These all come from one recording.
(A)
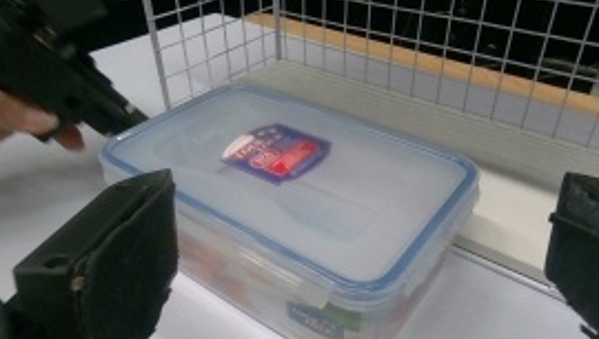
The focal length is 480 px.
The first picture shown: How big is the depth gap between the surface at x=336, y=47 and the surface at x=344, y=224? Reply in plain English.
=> Along the optical axis, the surface at x=336, y=47 lies beyond the surface at x=344, y=224 by 14.3 inches.
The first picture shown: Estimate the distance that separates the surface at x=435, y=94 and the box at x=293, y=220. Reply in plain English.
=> From the surface at x=435, y=94 to the box at x=293, y=220 it is 11.6 inches.
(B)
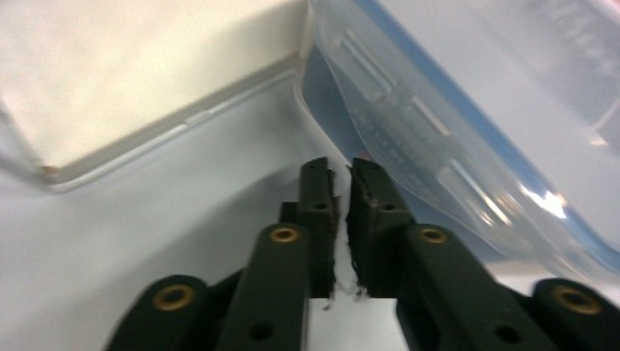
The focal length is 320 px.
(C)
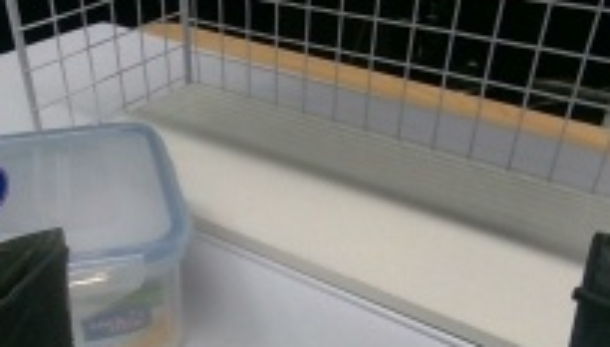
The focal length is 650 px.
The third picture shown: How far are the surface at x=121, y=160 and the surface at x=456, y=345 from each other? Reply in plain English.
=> Taking depth into account, the surface at x=121, y=160 and the surface at x=456, y=345 are 7.1 inches apart.
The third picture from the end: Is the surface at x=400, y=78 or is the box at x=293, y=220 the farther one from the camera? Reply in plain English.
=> Given the surface at x=400, y=78 and the box at x=293, y=220, the farther one from the lens is the surface at x=400, y=78.
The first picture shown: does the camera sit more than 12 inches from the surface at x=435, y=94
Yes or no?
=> Yes
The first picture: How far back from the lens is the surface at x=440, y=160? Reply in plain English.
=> The distance from the camera to the surface at x=440, y=160 is 10.3 inches.
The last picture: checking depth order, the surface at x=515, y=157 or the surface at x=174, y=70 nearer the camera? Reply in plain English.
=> Measured from the camera, the closer of the surface at x=515, y=157 and the surface at x=174, y=70 is the surface at x=515, y=157.
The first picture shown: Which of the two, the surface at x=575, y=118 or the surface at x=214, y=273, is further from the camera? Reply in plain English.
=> For the surface at x=575, y=118 versus the surface at x=214, y=273, the deeper object is the surface at x=575, y=118.
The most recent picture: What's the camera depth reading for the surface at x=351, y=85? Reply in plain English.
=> Measured from the camera, the surface at x=351, y=85 is 22.2 inches away.
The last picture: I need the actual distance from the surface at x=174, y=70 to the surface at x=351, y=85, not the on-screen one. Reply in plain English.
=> Measured point to point, the surface at x=174, y=70 and the surface at x=351, y=85 are 6.4 inches apart.
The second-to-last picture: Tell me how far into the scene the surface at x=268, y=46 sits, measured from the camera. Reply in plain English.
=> The surface at x=268, y=46 has a depth from the camera of 5.6 inches.
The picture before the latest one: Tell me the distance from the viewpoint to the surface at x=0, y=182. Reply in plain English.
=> The camera sees the surface at x=0, y=182 at a depth of 4.4 inches.
